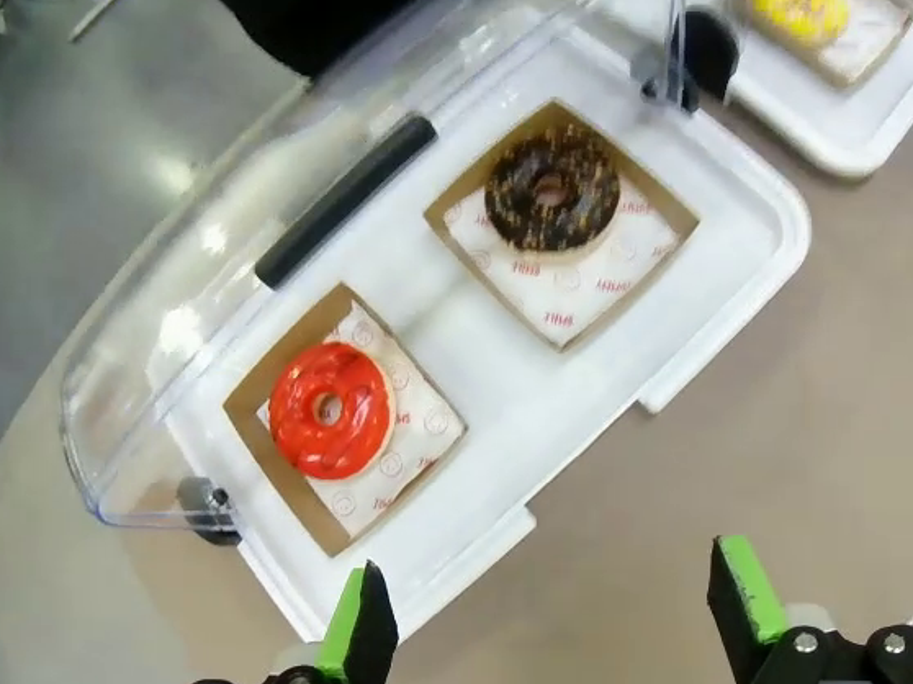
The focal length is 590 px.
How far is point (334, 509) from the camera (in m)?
0.397
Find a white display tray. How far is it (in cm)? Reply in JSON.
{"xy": [535, 403], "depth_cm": 38.8}
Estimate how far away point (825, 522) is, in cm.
35.0
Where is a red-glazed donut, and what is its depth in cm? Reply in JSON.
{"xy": [331, 450], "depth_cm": 37.7}
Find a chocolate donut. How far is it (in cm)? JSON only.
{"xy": [553, 189], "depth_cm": 38.4}
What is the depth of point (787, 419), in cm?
36.4
